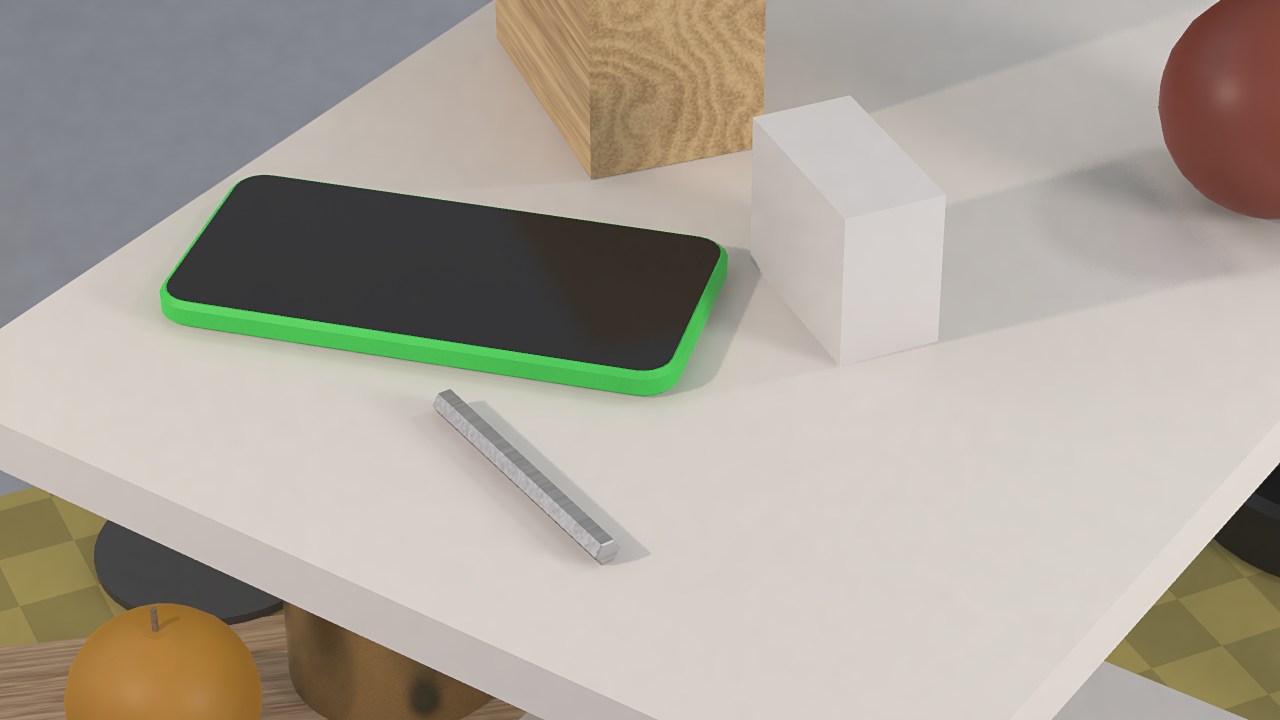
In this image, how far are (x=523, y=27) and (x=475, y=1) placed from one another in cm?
210.8

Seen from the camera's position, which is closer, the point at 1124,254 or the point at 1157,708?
the point at 1124,254

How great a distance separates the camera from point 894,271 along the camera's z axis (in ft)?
2.898

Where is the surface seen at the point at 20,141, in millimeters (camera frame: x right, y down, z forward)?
(-542, -191, 2896)

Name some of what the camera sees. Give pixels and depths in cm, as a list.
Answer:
- block (847,229): 86.9 cm
- phone (449,284): 91.3 cm

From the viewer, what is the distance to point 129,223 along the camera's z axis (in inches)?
109.66

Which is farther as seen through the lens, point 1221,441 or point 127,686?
point 127,686

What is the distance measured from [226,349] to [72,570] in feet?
1.519

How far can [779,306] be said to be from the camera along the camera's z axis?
91.8 cm

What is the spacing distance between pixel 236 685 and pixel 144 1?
1981 mm

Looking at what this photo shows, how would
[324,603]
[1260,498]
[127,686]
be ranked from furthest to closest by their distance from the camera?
[1260,498], [127,686], [324,603]

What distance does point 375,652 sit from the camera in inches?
48.59

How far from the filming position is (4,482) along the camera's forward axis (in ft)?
8.162

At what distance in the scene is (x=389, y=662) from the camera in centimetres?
123.7

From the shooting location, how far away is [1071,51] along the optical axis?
1034mm

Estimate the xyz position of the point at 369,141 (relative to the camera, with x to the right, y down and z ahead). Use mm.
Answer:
(-81, -65, 992)

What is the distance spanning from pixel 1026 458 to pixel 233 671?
433mm

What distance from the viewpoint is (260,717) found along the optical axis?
126.4 centimetres
